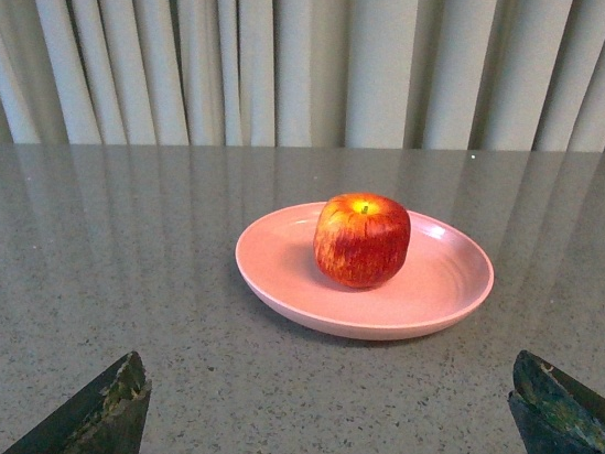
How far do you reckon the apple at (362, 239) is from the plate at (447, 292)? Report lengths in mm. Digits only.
86
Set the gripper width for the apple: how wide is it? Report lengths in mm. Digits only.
67
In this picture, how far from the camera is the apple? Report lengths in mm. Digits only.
299
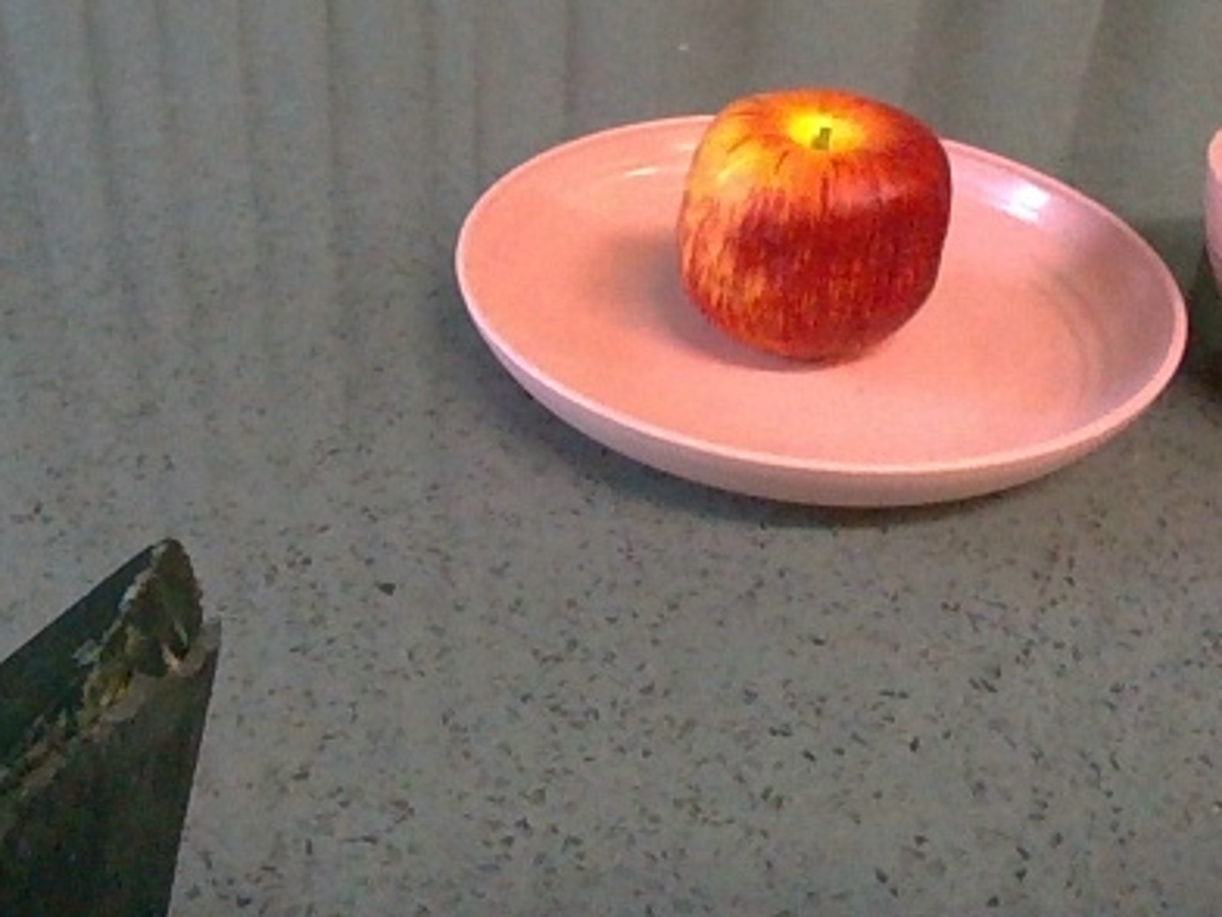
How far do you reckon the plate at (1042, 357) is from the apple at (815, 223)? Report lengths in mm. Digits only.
86
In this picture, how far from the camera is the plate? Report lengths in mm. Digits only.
337
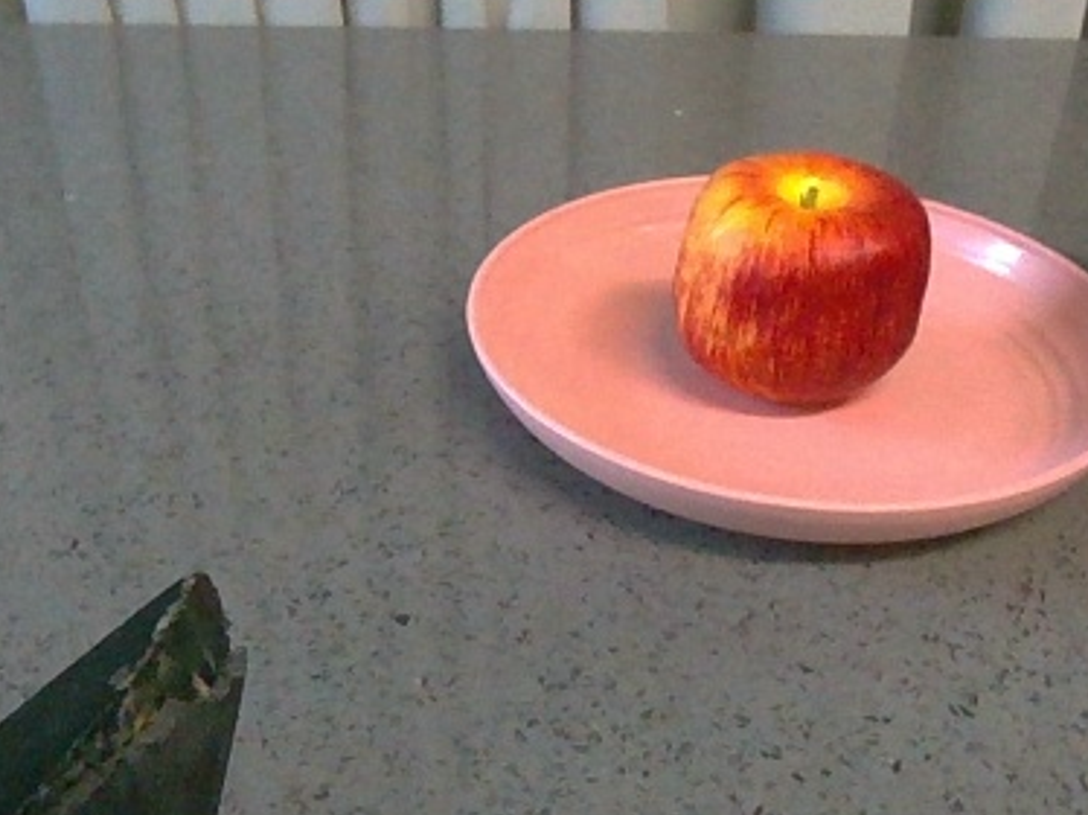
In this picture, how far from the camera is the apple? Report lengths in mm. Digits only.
298
